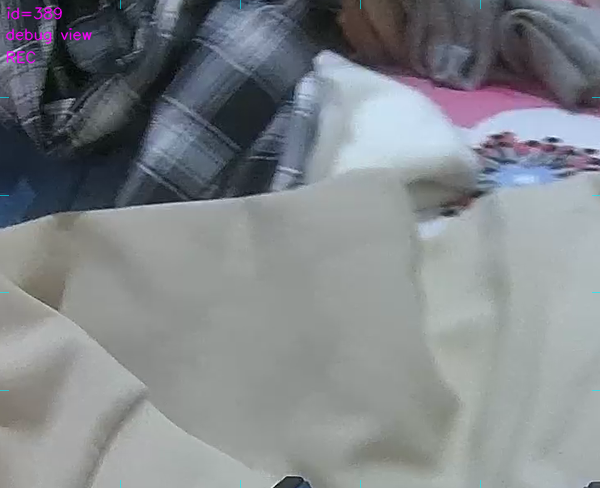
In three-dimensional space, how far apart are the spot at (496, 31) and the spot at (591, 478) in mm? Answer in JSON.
{"value_mm": 412}
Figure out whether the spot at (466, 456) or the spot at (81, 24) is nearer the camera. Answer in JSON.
{"value": "spot at (466, 456)"}
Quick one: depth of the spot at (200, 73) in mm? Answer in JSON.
{"value_mm": 287}
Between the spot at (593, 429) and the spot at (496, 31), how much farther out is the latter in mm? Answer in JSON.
{"value_mm": 284}
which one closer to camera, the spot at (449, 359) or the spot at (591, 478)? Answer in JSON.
{"value": "spot at (591, 478)"}
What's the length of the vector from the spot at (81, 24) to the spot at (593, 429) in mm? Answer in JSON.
{"value_mm": 294}
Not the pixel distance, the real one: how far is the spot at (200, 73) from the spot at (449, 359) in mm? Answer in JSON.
{"value_mm": 174}
